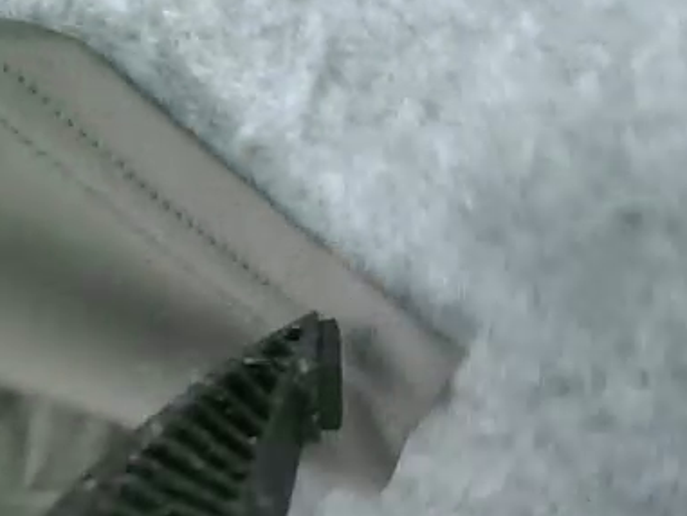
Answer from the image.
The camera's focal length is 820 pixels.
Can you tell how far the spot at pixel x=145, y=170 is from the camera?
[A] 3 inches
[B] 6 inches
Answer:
B
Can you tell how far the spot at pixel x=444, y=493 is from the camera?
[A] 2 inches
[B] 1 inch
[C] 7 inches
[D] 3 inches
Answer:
C
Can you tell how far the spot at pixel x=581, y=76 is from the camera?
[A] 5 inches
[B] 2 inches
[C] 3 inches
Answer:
A
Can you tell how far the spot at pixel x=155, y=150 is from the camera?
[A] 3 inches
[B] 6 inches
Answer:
B
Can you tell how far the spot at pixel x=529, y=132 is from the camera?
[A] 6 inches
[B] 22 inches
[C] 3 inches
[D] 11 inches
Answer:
A
